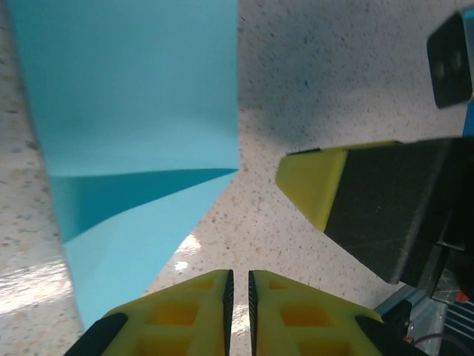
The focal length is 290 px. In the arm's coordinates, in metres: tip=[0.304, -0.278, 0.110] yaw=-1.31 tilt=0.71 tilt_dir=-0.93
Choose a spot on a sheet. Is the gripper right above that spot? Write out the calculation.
Sheet: at (126, 104)
Spot straight below the gripper: (137, 206)
Offset right in the picture ≈ -0.001 m
Offset up in the picture ≈ 0.058 m
Picture right, in the arm's axes = (cos(yaw), sin(yaw)) = (cos(-1.31), sin(-1.31)) = (0.258, -0.966)
Picture up, in the arm's axes = (-sin(yaw), cos(yaw)) = (0.966, 0.258)
Move = offset right × picture right + offset up × picture up = -0.001 × (0.258, -0.966) + 0.058 × (0.966, 0.258) = (0.056, 0.016) m
Goal = tip + move = (0.304, -0.278) + (0.056, 0.016) = (0.360, -0.262) m
Distance to move = √(0.056² + 0.016²) = 0.058 m
Lined up (within 0.02 m)? 0.058 ≥ 0.02, so no
